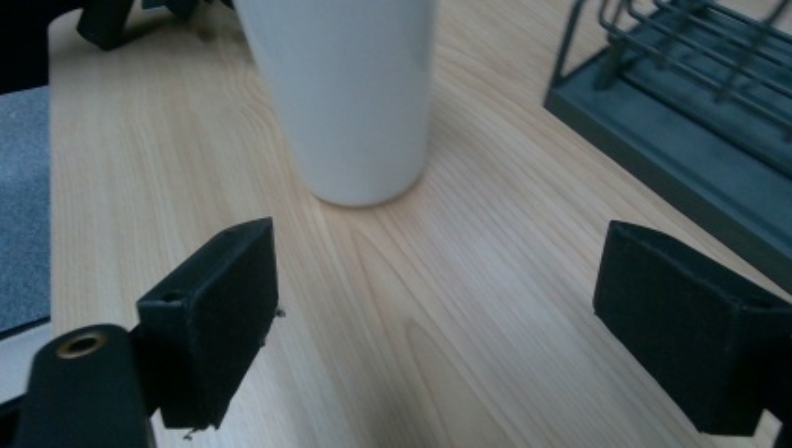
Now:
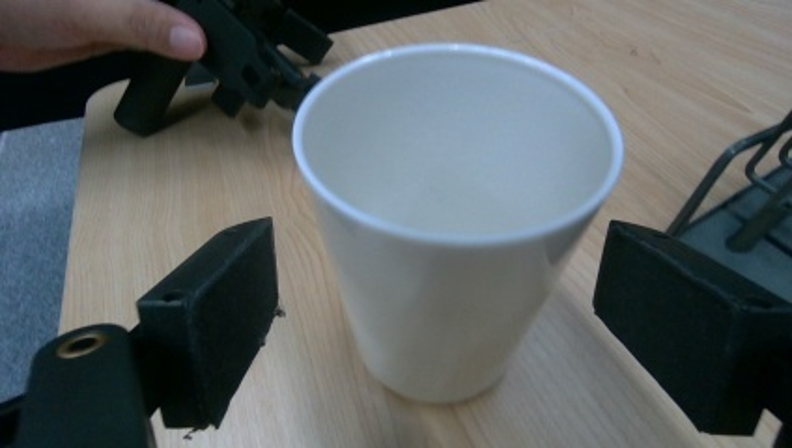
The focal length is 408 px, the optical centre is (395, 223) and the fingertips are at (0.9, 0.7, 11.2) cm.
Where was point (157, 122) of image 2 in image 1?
[118, 35]
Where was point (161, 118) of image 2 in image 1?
[121, 33]
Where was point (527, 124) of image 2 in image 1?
out of view
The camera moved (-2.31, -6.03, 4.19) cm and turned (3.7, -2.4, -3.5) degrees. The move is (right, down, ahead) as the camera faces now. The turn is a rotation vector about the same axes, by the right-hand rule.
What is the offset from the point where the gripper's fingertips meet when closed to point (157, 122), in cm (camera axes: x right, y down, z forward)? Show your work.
In image 1: (118, 35)
Lens distortion: small
With the camera's turn undone = (118, 35) rotated by (-3.7, 2.4, 3.5) degrees = (160, 55)
Disparity in y = 55 − 122 = -67 px
Pixels from centre = 55 − 223 = -168 px
Depth = (focal length × move down − pixels from centre × move ahead) ÷ disparity = (408 × (-6.03) − (-168) × 4.19) ÷ (-67) = (-2460.24 − (-703.92)) ÷ (-67) = -1756.32 ÷ (-67) = 26.2 cm
Right of the camera ≈ -15.4 cm
Down from the camera ≈ -6.6 cm
From the fingertips = (right, down, depth) − fingertips = (-15.4, -6.6, 26.2) − (0.9, 0.7, 11.2) = (-16.3, -7.3, 15.0) cm
Is that point where the fingertips would close? no
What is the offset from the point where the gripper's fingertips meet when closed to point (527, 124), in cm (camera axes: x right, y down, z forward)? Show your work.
In image 1: out of view, so can't triangulate
Depth ≈ 11.6 cm
Right of the camera = (x − centre x) × depth ÷ focal length = (527 − 395) × 11.6 ÷ 408 = 3.8 cm
Down from the camera = (y − centre y) × depth ÷ focal length = (124 − 223) × 11.6 ÷ 408 = -2.8 cm
From the fingertips = (right, down, depth) − fingertips = (3.8, -2.8, 11.6) − (0.9, 0.7, 11.2) = (2.9, -3.5, 0.4) cm
Is that point where the fingertips would close? no
